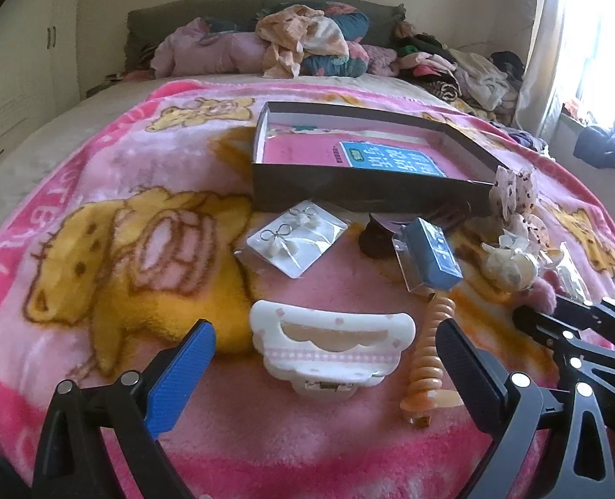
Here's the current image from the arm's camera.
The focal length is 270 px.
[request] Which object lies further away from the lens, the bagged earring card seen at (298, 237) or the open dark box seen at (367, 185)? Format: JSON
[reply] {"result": "open dark box"}
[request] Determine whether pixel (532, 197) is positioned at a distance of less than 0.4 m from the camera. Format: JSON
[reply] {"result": true}
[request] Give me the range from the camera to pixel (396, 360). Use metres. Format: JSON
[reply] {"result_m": 0.108}
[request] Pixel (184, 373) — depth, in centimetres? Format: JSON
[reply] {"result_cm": 7.9}
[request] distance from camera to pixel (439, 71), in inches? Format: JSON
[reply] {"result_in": 48.8}
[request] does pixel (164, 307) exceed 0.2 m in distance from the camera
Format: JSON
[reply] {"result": false}
